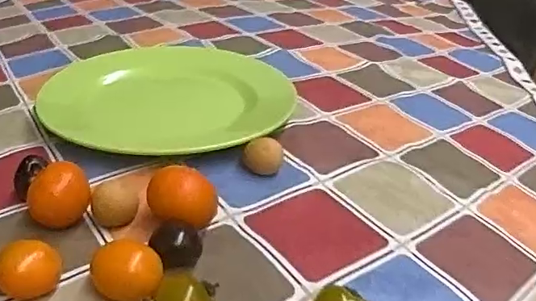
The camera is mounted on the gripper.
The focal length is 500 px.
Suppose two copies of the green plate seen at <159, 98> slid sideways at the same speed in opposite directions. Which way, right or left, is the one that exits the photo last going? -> right
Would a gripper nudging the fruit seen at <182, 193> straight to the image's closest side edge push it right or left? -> left
